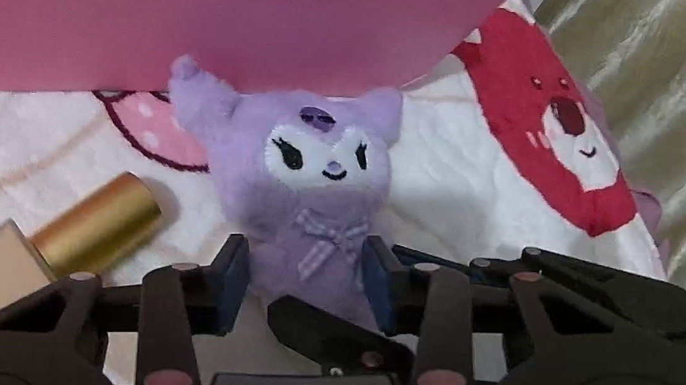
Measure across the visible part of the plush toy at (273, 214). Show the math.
Physical size ≈ 7.9 cm
Endpoints: (265, 303), (286, 92)
Apparent size = √((286 - 265)² + (303 - 92)²) = 212 px
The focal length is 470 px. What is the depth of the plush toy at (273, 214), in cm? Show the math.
Depth = focal length × physical size / apparent size = 470 × 7.9 / 212 = 17.5 cm
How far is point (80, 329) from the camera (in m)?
0.074
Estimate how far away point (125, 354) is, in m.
0.141
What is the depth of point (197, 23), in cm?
16.0
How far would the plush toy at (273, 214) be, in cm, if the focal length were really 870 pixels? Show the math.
Depth = focal length × physical size / apparent size = 870 × 7.9 / 212 = 32.4 cm
